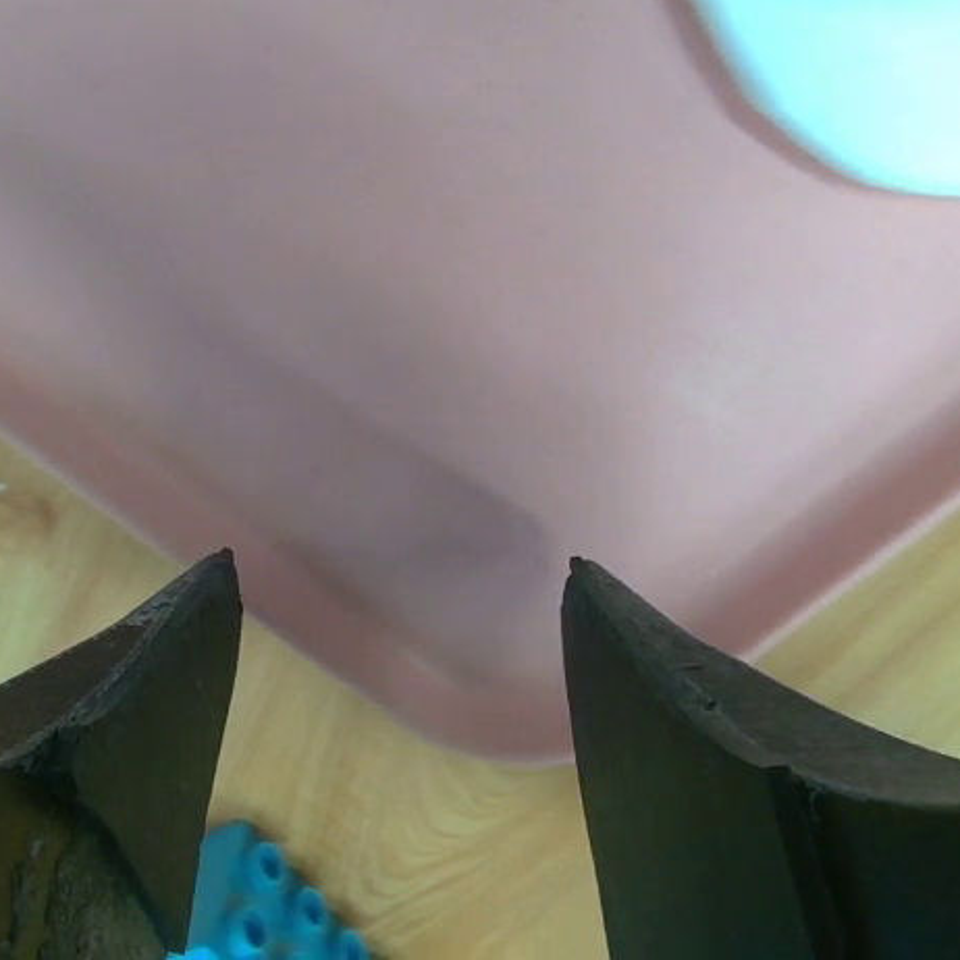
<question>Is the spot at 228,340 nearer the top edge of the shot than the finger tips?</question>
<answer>yep</answer>
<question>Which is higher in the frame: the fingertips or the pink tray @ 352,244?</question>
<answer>the pink tray @ 352,244</answer>
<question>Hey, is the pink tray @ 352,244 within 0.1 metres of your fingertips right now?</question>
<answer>yep</answer>
